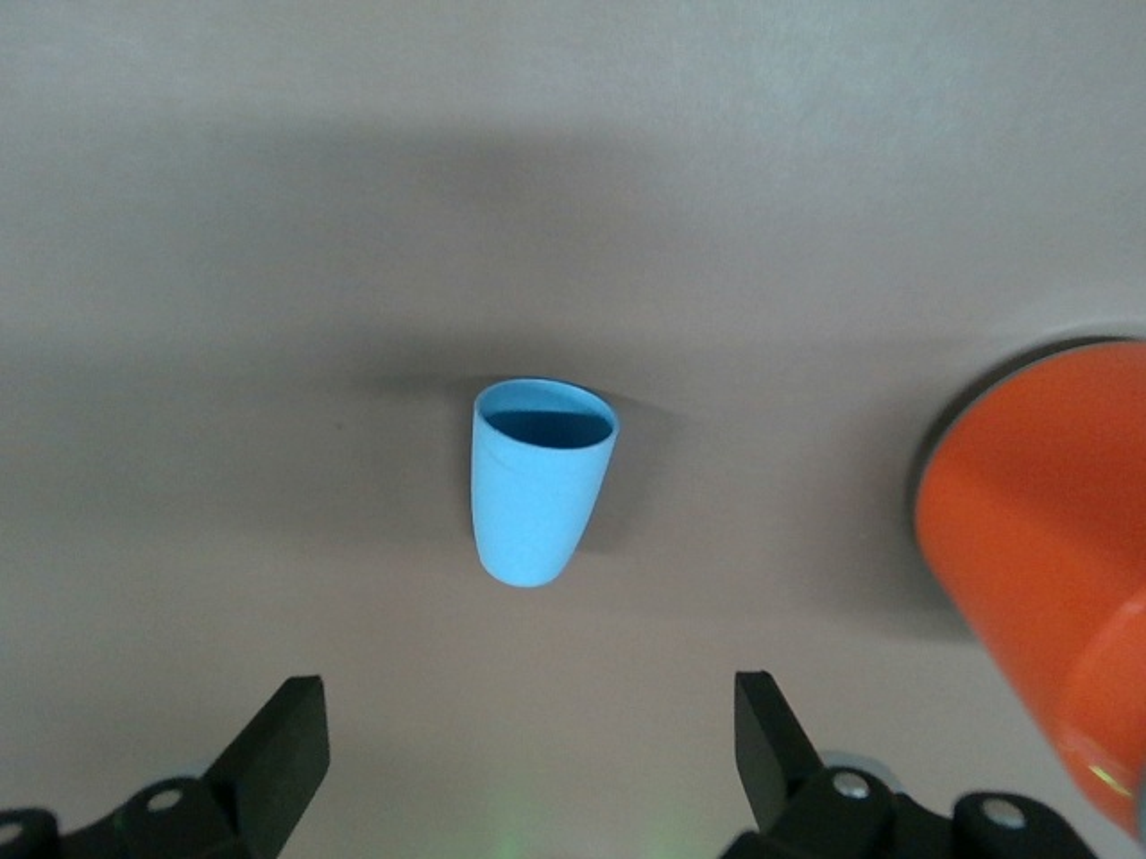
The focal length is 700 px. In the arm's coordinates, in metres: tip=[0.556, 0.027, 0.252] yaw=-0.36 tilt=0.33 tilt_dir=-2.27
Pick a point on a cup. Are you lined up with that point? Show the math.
Cup: pixel (534, 493)
Where the gripper would land: (602, 357)
Offset right in the picture: about -0.031 m
Offset up in the picture: about -0.054 m
Picture right, in the arm's axes = (cos(yaw), sin(yaw)) = (cos(-0.36), sin(-0.36)) = (0.936, -0.352)
Picture up, in the arm's axes = (-sin(yaw), cos(yaw)) = (0.352, 0.936)
Move = offset right * picture right + offset up * picture up = -0.031 * (0.936, -0.352) + (-0.054) * (0.352, 0.936) = (-0.048, -0.040) m
Goal = tip + move = (0.556, 0.027) + (-0.048, -0.040) = (0.508, -0.013) m
Distance to move = sqrt((-0.048)^2 + (-0.040)^2) = 0.062 m
Lined up (within 0.02 m)? 0.062 >= 0.02, so no
